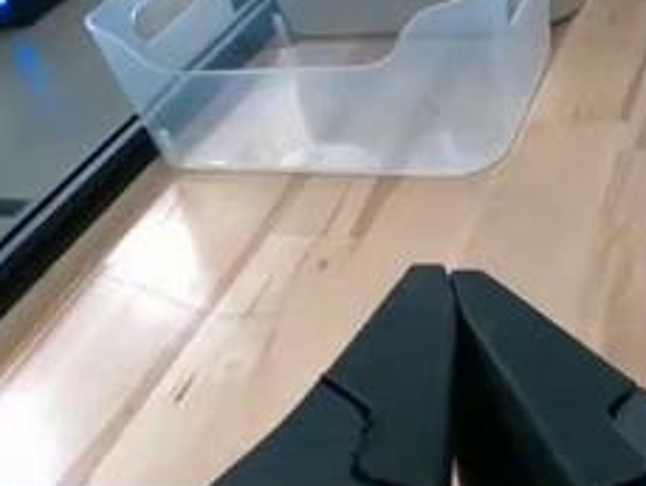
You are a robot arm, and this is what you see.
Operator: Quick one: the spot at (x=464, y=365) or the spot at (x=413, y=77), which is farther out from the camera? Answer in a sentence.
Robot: That would be the spot at (x=413, y=77).
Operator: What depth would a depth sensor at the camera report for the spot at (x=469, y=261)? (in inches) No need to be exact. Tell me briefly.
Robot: Approximately 13 inches.
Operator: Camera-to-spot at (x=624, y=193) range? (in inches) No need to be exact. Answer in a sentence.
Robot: The depth is 13 inches.
